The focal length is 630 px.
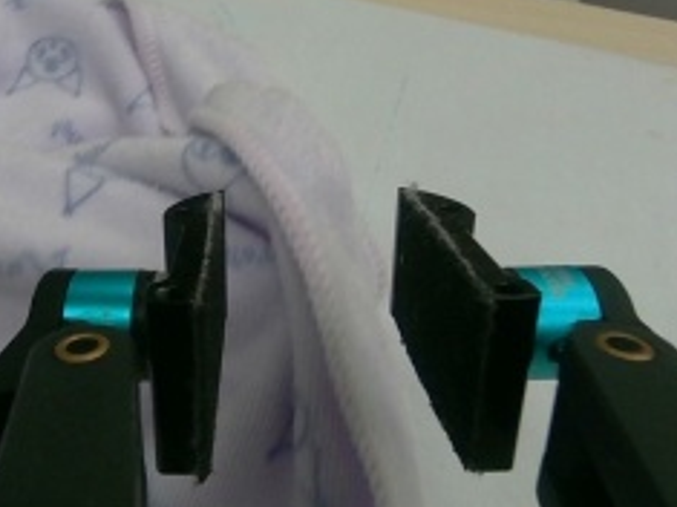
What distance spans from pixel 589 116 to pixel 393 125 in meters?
0.075

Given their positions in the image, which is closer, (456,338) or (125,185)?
(456,338)

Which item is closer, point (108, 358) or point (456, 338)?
point (108, 358)

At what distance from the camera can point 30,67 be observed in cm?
20.2

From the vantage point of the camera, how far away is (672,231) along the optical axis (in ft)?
0.706

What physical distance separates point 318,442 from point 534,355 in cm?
3.7

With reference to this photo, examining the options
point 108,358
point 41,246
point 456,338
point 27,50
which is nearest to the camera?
point 108,358

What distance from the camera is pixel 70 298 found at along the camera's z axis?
0.244 ft

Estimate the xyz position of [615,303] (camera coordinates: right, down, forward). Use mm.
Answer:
(33, 6, 83)

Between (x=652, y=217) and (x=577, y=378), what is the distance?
167 millimetres

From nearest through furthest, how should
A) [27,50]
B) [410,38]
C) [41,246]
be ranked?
[41,246]
[27,50]
[410,38]

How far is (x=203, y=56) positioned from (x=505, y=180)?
11.1cm

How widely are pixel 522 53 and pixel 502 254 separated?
0.112 meters

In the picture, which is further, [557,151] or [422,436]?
[557,151]

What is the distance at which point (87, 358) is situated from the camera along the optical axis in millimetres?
64

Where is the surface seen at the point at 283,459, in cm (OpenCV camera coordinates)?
(-1.0, 3.8, 11.8)

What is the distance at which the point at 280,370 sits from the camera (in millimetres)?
123

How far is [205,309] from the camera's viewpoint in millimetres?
75

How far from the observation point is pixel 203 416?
0.248ft

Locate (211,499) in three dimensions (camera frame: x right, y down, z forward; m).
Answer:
(-0.024, 0.045, 0.115)

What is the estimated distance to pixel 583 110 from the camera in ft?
0.819

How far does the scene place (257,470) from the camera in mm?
117
